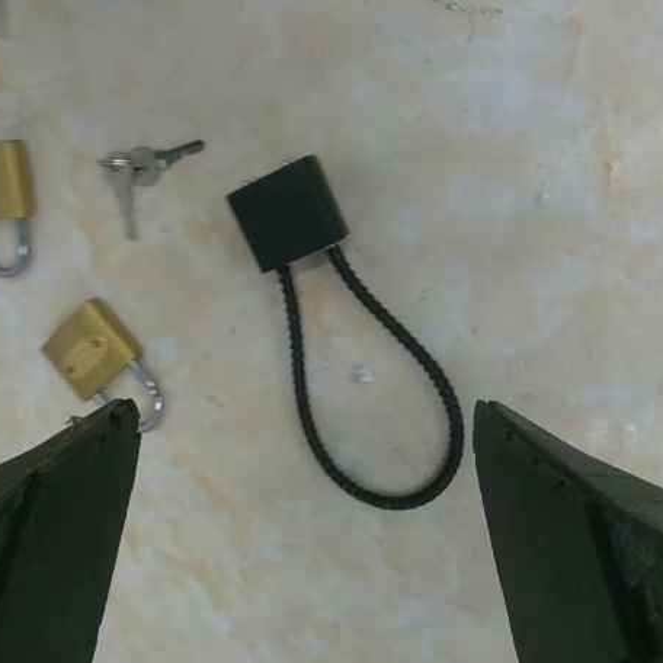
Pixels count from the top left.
If the end effector travels 6.9 centimetres straight along where it's pointed, does it stop short of the small silvery key near (133, 169)?
Answer:
yes
Euclidean distance, fingertips → the brass padlock near (90, 348) in centimetres? Tell me briefly.
Answer:
Around 14.4 centimetres to the brass padlock near (90, 348).
Please say if the small silvery key near (133, 169) is on the left or right of the tool. Tell me briefly.
Answer:
It's left for the small silvery key near (133, 169).
